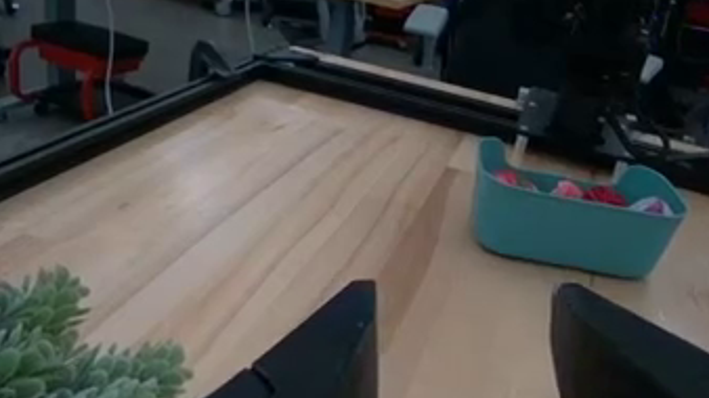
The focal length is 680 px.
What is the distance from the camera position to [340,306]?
0.096m

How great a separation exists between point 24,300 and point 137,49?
2796 millimetres

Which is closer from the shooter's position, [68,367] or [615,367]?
[615,367]

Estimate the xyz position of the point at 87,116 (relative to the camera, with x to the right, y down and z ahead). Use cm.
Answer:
(-106.8, -33.2, 280.2)

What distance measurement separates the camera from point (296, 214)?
511 mm

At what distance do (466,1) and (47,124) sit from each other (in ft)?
5.667

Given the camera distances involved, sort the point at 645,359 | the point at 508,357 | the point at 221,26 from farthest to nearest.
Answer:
the point at 221,26 > the point at 508,357 > the point at 645,359

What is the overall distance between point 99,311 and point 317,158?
0.283 meters

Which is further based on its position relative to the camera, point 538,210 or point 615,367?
point 538,210

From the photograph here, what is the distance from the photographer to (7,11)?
11.039 feet

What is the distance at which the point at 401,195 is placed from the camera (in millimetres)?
572

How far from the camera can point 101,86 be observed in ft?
9.088

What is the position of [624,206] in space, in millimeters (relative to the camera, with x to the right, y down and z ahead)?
(198, 5, 485)

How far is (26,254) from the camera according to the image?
16.20 inches

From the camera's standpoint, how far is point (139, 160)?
55.5 centimetres

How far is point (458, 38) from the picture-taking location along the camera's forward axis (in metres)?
2.214

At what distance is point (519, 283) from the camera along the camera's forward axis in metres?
0.463

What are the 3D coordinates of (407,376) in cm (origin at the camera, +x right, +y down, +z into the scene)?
(2.9, 9.4, 36.0)

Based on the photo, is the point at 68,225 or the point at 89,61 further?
the point at 89,61

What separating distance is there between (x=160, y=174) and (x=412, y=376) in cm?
27.7

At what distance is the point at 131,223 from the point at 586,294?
1.337 ft

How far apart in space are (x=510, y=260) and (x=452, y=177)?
0.149 metres

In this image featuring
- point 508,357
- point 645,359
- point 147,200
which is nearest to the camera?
point 645,359
